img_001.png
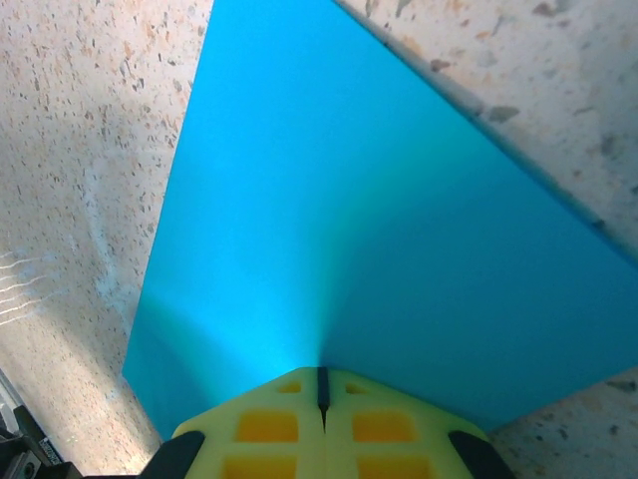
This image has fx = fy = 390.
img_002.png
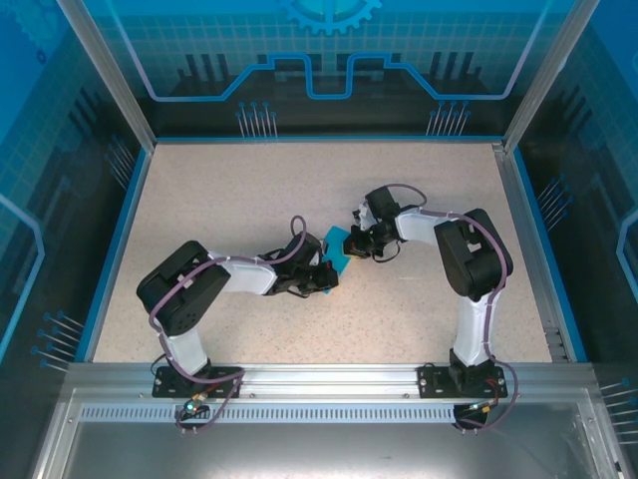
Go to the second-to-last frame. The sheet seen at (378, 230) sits eight centimetres from the camera.
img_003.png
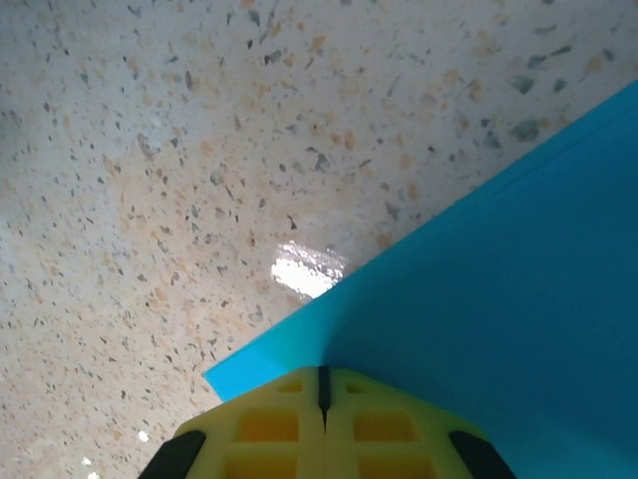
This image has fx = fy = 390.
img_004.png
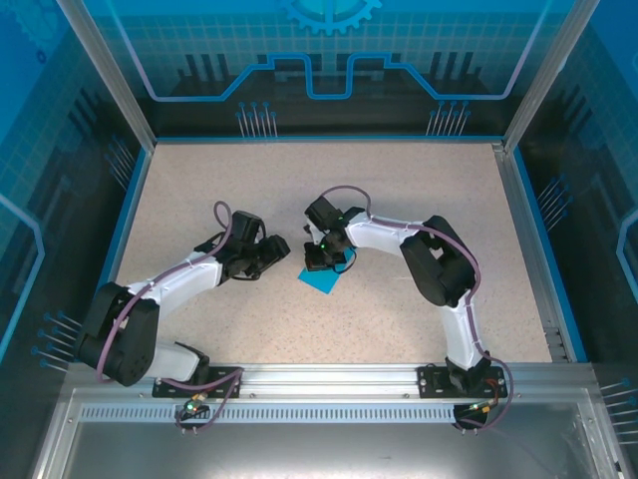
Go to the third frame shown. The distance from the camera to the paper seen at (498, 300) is seven centimetres.
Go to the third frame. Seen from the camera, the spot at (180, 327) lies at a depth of eleven centimetres.
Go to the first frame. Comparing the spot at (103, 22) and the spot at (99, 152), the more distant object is the spot at (99, 152).
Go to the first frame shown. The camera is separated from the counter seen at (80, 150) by fifteen centimetres.
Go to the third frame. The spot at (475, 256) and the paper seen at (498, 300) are one centimetre apart.
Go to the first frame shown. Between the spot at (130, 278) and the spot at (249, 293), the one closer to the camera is the spot at (249, 293).
